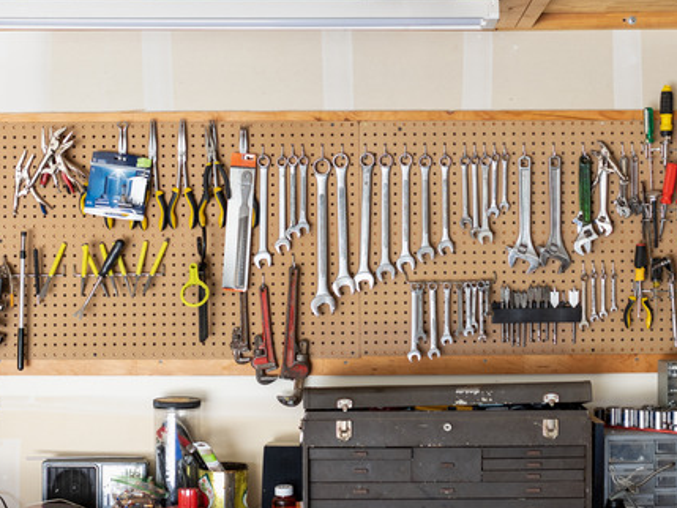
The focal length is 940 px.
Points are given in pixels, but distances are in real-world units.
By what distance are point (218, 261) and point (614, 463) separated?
117cm

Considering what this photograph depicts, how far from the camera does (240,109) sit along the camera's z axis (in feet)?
8.55

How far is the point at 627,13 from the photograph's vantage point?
2588 mm

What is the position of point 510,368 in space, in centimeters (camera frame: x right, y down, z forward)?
(47, 31, 256)

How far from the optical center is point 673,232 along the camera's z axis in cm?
257

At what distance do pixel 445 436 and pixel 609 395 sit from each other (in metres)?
0.60

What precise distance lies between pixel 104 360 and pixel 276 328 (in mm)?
483

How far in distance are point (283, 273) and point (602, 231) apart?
885 millimetres

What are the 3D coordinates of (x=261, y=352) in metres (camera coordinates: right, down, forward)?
(-0.21, 0.27, 2.56)

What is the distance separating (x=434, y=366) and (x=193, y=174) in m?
0.85

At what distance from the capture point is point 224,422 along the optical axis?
102 inches

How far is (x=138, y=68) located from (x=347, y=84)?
581 millimetres

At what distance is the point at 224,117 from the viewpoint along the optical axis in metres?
2.60

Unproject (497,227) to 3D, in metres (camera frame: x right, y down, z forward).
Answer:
(0.44, -0.07, 2.58)

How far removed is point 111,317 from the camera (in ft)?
8.47

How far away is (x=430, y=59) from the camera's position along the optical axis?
2606 mm

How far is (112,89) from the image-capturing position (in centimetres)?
262

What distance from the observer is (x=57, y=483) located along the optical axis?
8.31 feet
